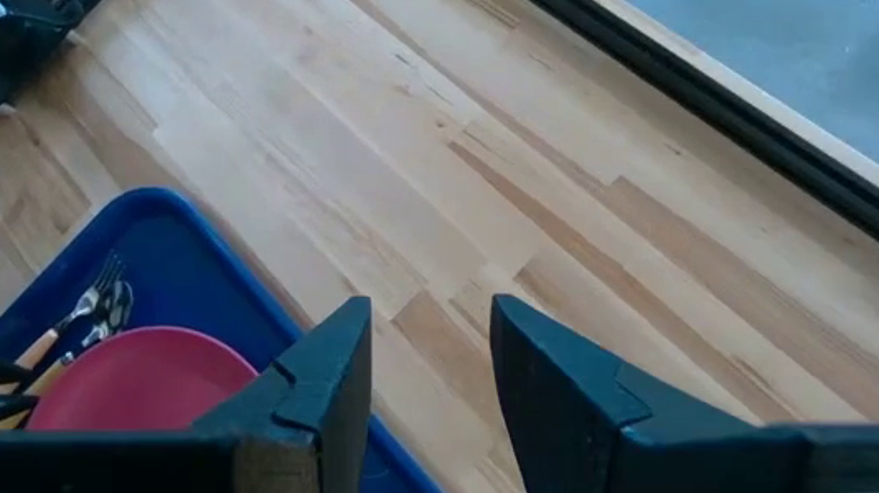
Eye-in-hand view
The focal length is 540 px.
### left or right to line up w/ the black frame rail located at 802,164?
Right.

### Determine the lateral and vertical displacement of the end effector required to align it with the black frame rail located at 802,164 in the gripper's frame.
Right by 277mm, then down by 35mm.

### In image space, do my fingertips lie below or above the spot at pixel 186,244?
Below.

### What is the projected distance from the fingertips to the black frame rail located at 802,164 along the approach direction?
~265mm.

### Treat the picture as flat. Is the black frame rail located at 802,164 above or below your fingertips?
Above.

